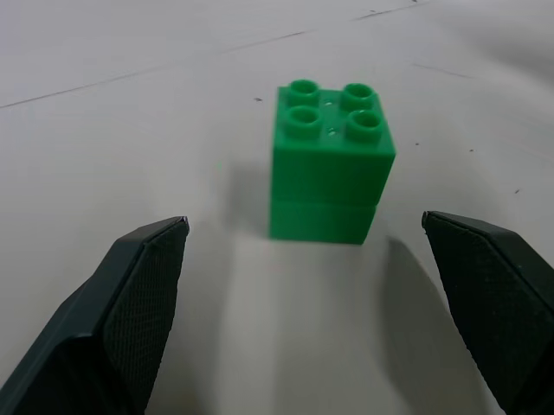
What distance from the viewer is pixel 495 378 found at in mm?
67

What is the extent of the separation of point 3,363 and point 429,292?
4.57 inches

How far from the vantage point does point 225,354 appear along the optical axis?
0.290 feet

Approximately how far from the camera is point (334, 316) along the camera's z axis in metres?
0.097

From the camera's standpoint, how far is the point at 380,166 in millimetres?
92

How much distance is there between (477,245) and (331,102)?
5.8cm

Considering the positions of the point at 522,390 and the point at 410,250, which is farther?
the point at 410,250

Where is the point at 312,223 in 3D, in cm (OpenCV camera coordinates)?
(1.1, 0.5, 11.0)

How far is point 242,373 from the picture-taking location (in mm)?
85

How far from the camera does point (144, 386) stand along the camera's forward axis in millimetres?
68

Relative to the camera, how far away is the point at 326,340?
92 mm

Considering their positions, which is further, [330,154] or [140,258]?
[330,154]

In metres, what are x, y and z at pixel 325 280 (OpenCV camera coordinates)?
(0.014, 0.022, 0.105)

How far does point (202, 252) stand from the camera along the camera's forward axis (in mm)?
110

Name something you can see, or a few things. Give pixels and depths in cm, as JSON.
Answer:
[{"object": "green cube", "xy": [331, 173], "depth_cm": 9.5}]

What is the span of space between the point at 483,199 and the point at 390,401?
0.087 m

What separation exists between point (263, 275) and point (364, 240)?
37mm
